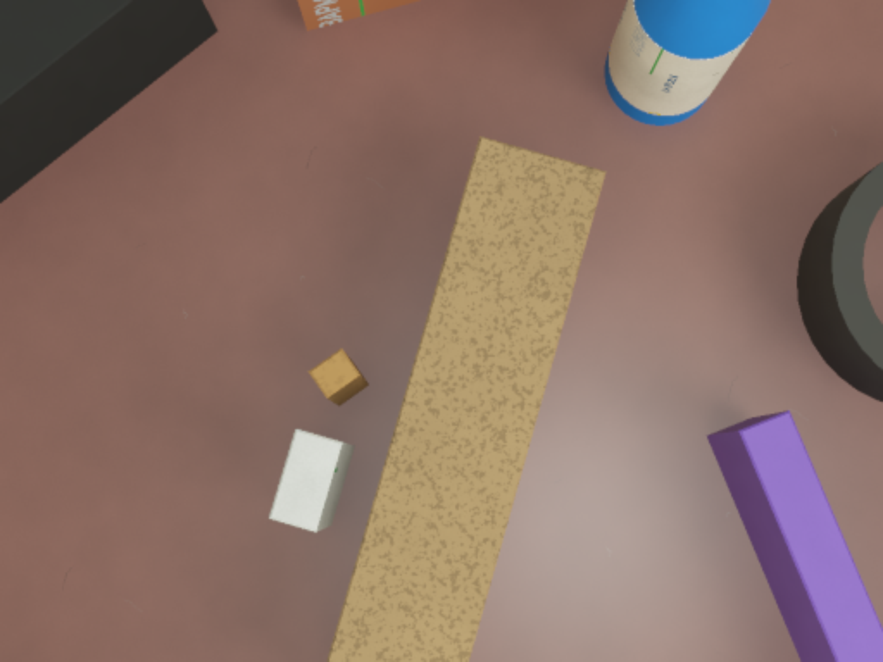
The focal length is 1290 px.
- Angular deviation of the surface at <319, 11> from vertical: 0 deg
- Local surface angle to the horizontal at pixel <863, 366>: 90 deg
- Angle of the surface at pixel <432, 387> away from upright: 90 deg
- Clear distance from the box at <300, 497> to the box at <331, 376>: 0.013 metres
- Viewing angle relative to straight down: 6 deg
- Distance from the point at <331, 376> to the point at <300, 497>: 0.044 metres
